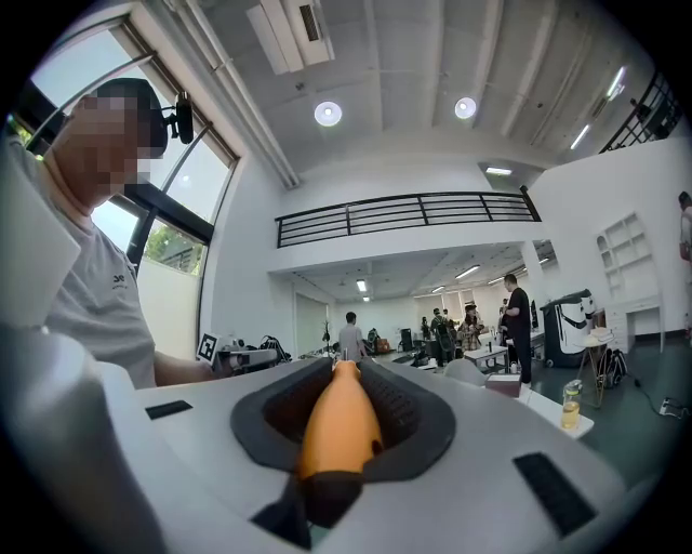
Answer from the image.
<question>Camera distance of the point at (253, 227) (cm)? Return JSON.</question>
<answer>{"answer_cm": 266.9}</answer>
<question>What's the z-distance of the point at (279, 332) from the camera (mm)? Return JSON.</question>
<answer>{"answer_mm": 3223}</answer>
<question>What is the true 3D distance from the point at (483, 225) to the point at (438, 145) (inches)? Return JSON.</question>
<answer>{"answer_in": 99.7}</answer>
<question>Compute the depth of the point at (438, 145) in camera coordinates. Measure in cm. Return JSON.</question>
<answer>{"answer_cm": 318.7}</answer>
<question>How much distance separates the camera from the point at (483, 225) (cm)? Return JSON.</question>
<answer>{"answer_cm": 250.6}</answer>
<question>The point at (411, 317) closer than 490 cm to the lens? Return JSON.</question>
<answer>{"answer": false}</answer>
